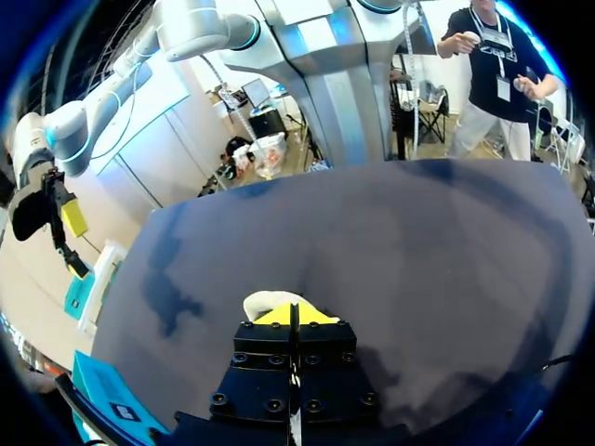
How far back from the lens is the spot at (294, 126)?
A) 538.4 cm
B) 2252.6 cm
C) 1101.2 cm
D) 263.2 cm
Answer:
D
Looking from the camera, how much further away is the spot at (377, 181) than the spot at (281, 354)?
A) 30.1 cm
B) 65.1 cm
Answer:
A
Tell me how much more distant the spot at (312, 88) is than the spot at (401, 198).
A) 23.6 cm
B) 15.9 cm
C) 7.3 cm
D) 10.8 cm
Answer:
A
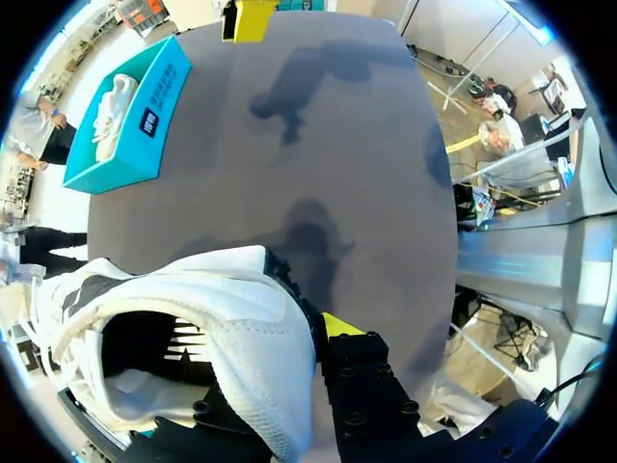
How far back from the lens is the spot at (403, 163)?
A) 17.5 cm
B) 12.3 cm
C) 35.6 cm
D) 25.0 cm
Answer:
C
